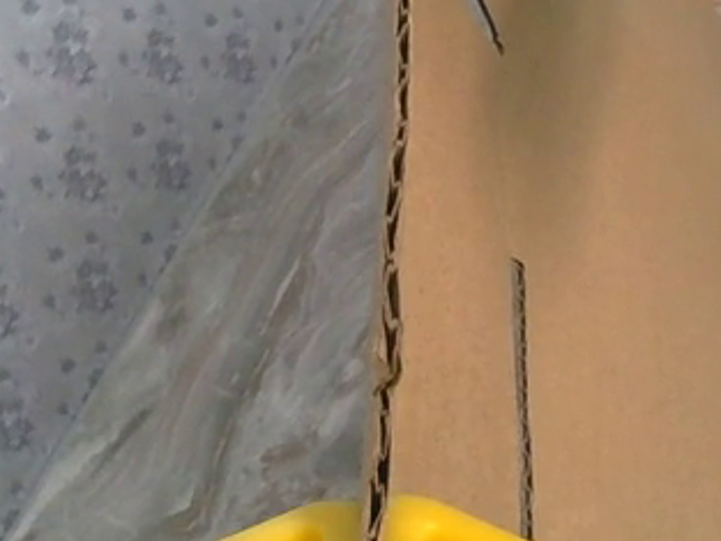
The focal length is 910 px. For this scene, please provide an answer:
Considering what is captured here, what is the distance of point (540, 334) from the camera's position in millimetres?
191

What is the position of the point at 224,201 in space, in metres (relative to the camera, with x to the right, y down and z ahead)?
(-0.110, -0.056, 0.729)

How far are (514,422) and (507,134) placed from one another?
0.196 feet

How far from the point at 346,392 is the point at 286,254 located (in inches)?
5.18

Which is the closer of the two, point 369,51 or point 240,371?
point 240,371

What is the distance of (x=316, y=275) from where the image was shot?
2.125 ft

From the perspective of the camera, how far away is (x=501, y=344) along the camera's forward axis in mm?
174

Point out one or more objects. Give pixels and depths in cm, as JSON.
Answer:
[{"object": "paper box", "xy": [620, 258], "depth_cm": 24.0}]

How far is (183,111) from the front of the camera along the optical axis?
2.377ft

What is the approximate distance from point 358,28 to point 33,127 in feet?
0.98

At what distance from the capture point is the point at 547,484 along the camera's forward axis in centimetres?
18.3

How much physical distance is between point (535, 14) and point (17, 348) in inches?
20.58

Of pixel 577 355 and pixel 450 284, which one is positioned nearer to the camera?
pixel 450 284

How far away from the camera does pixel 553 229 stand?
0.21 m

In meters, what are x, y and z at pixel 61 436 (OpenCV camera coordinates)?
(-0.221, 0.121, 0.671)

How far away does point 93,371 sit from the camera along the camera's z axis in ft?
2.28

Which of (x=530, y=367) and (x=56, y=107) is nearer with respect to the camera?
(x=530, y=367)

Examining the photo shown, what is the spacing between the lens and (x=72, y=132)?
0.64 meters
